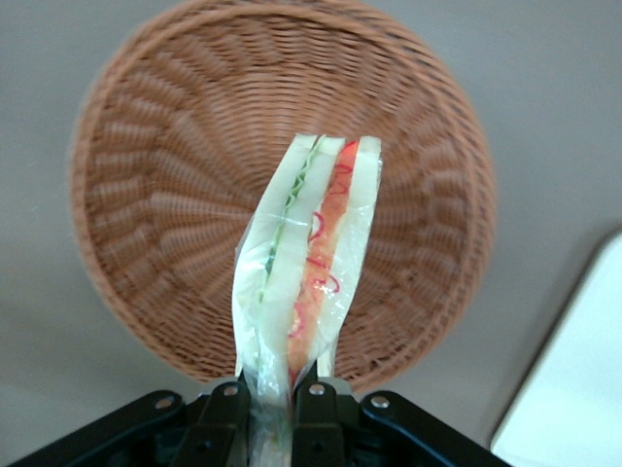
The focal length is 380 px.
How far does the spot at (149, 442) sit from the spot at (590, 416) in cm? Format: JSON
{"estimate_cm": 40.5}
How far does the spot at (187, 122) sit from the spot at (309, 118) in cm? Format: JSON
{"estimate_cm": 9.3}
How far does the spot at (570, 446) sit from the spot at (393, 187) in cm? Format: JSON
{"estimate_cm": 31.1}
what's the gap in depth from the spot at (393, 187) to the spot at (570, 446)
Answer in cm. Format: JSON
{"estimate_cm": 7.6}
